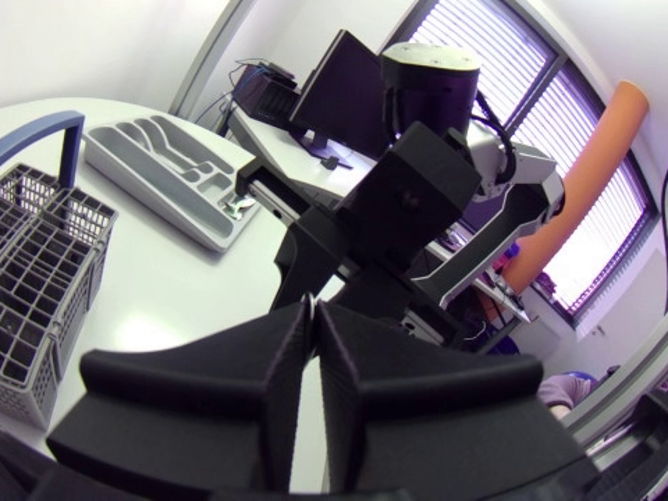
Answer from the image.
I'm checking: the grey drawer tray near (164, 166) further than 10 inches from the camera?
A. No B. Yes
B
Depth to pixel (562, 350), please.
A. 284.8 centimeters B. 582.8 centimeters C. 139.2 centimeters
A
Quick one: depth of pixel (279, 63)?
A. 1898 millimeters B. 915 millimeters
A
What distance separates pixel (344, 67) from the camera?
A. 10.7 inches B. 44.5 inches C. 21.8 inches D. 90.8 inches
B
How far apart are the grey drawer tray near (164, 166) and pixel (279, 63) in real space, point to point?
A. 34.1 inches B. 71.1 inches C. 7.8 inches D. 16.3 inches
B
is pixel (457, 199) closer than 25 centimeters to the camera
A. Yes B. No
A
